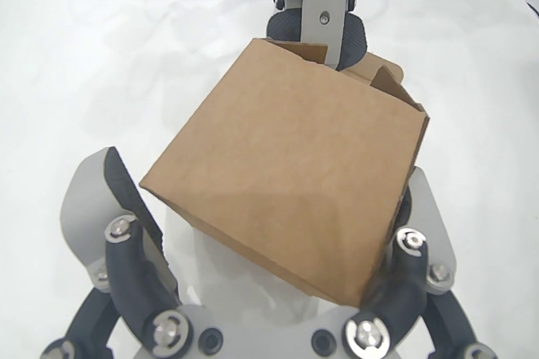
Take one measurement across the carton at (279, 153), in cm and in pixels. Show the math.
Physical span ≈ 8.3 cm
Opposite edges: (199, 106), (394, 220)
Span in the image = √((394 - 199)² + (220 - 106)²) = 226 px
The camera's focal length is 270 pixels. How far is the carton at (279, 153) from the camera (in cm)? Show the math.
Distance = focal length · physical span / span in the image = 270 · 8.3 / 226 = 9.9 cm
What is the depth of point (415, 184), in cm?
9.8
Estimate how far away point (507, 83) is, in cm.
22.2
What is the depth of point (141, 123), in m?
0.190
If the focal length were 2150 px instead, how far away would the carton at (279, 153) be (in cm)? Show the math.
Distance = focal length · physical span / span in the image = 2150 · 8.3 / 226 = 79.0 cm
